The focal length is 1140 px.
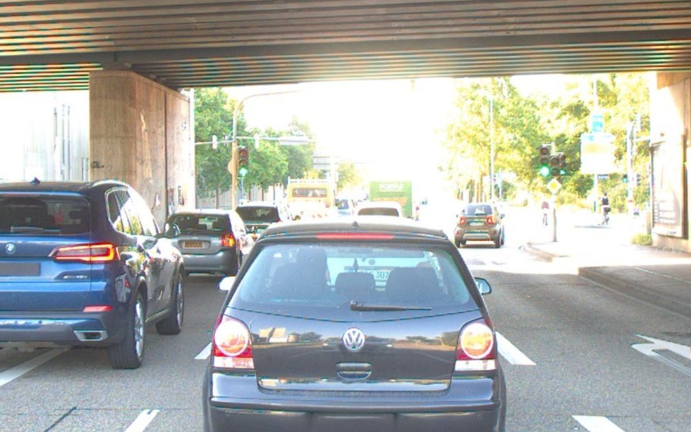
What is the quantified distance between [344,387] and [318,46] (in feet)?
79.7

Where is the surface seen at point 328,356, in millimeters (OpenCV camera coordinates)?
(-82, 646, 5521)

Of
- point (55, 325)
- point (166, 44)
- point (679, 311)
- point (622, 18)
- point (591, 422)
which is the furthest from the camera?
point (166, 44)

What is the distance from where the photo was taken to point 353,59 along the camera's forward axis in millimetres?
30841

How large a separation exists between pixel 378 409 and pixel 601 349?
7.81 meters

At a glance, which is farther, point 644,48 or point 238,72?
point 238,72

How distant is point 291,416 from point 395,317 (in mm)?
672

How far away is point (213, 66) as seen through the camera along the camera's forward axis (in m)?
31.7

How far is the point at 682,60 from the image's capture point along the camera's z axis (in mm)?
32244

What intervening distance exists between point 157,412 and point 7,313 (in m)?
2.04

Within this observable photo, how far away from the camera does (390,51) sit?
2867 cm

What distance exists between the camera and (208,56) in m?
29.8

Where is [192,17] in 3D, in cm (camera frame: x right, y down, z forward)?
(-308, -381, 2275)

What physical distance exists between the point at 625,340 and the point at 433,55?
1693cm

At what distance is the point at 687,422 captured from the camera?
8.46 meters

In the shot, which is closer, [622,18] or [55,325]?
[55,325]

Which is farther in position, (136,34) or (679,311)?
(136,34)

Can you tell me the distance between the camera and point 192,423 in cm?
820

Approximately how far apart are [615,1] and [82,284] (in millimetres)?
14423

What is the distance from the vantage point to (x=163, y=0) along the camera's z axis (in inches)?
811

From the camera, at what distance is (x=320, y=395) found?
18.1 feet

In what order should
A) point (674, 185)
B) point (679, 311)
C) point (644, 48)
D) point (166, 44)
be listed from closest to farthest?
1. point (679, 311)
2. point (166, 44)
3. point (644, 48)
4. point (674, 185)

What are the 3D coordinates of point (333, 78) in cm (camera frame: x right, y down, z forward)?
(-38, -405, 3516)
